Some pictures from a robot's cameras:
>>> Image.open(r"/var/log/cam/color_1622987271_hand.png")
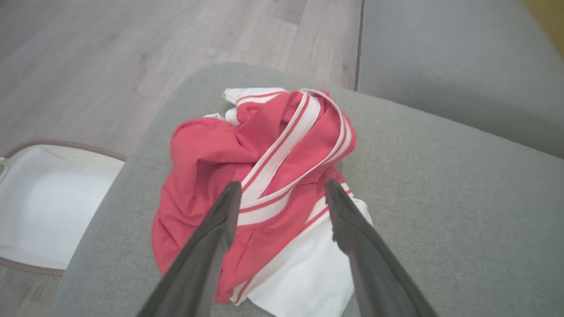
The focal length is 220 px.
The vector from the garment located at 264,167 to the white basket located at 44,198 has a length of 0.547 m.
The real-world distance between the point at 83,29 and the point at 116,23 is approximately 0.116 m.
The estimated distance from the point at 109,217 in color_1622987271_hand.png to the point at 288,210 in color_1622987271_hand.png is 0.178 m.
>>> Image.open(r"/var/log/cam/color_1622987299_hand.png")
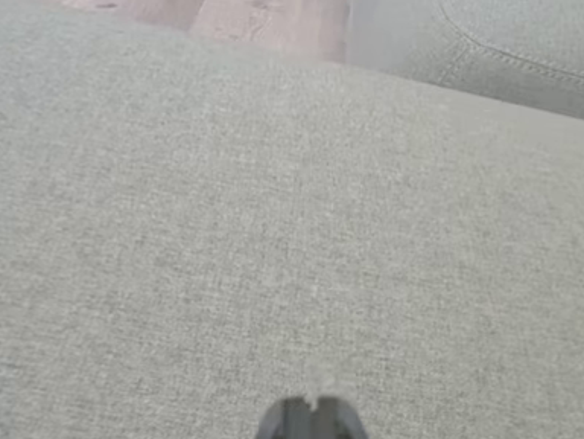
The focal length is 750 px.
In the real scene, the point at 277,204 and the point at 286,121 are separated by 0.071 m, point to point.
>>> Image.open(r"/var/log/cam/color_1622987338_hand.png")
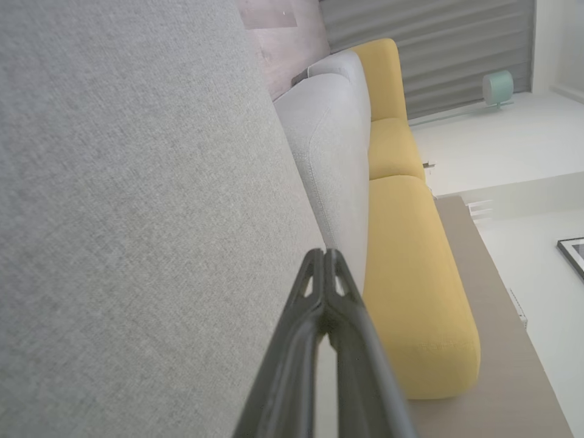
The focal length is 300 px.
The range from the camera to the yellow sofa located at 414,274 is 1.003 m.
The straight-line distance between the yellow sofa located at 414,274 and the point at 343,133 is 0.539 m.
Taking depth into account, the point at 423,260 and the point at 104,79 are 1.087 m apart.
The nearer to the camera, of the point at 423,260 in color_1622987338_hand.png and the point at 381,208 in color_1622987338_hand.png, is the point at 423,260 in color_1622987338_hand.png.
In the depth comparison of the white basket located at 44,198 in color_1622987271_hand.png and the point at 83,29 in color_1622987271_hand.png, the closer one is the white basket located at 44,198 in color_1622987271_hand.png.
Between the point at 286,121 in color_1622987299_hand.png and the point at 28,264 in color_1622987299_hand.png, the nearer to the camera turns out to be the point at 28,264 in color_1622987299_hand.png.
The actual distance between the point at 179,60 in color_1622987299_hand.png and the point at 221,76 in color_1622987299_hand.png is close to 0.027 m.
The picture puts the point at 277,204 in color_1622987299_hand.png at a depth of 0.267 m.
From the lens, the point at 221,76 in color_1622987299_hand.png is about 0.360 m away.
